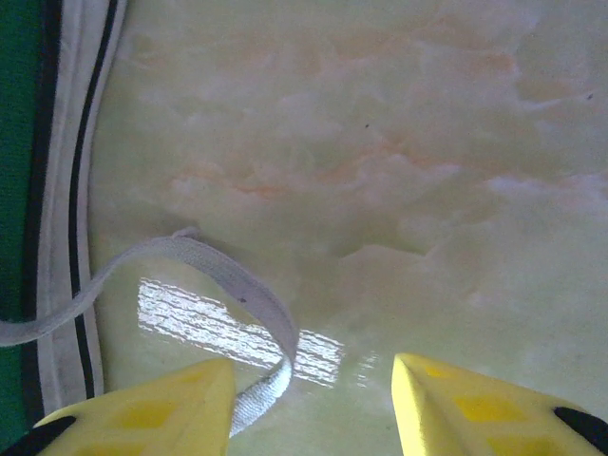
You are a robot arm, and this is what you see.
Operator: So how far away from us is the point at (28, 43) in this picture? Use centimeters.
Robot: ~10.5 cm
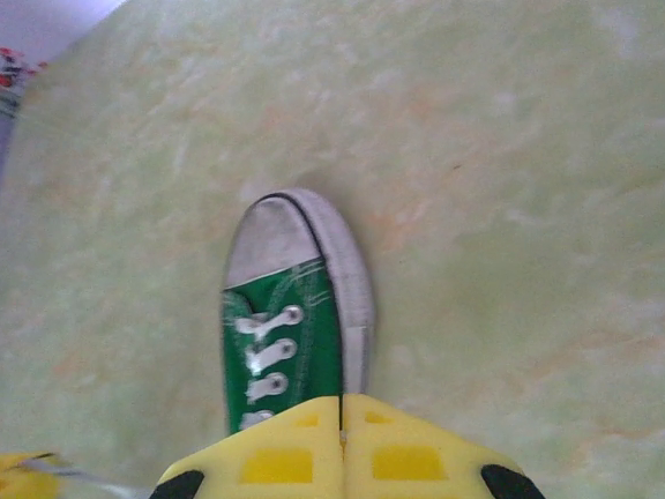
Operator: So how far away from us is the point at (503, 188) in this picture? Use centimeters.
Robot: ~21.6 cm
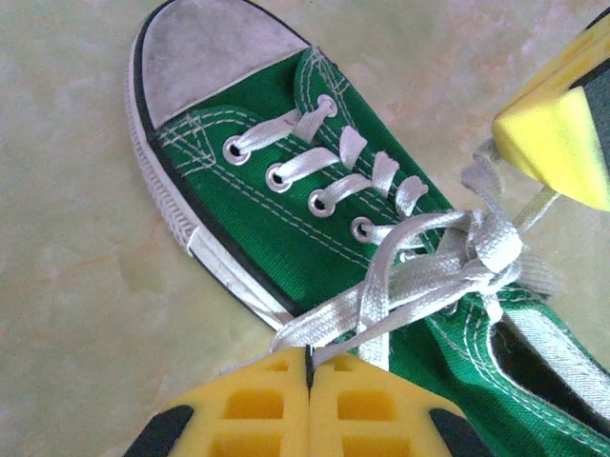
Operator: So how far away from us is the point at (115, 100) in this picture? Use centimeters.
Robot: ~15.6 cm
